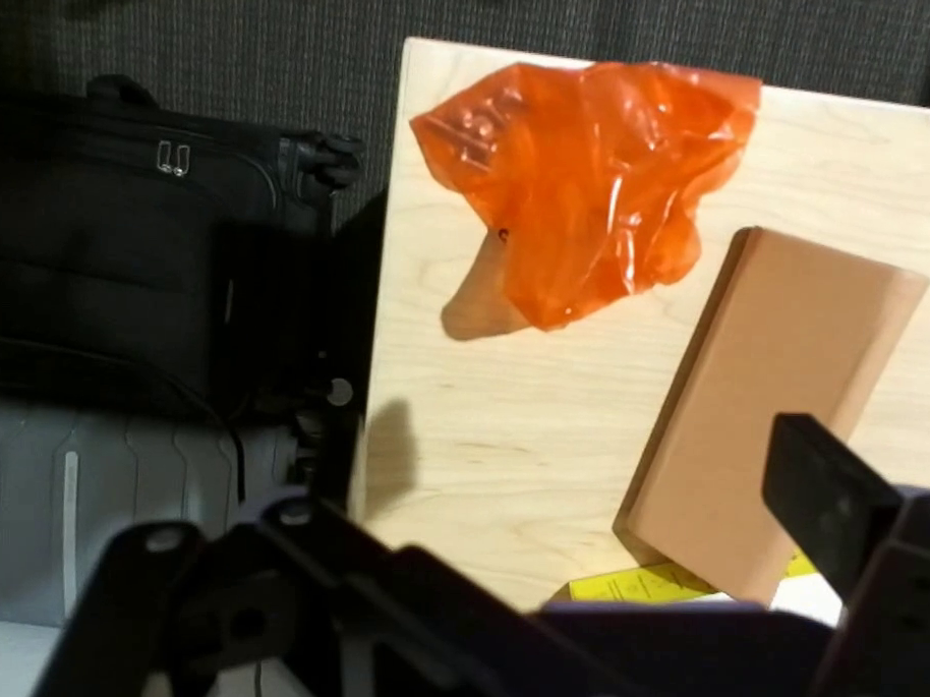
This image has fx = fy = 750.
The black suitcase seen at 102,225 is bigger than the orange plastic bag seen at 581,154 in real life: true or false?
true

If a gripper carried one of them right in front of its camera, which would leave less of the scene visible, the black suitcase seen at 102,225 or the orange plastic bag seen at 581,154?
the black suitcase

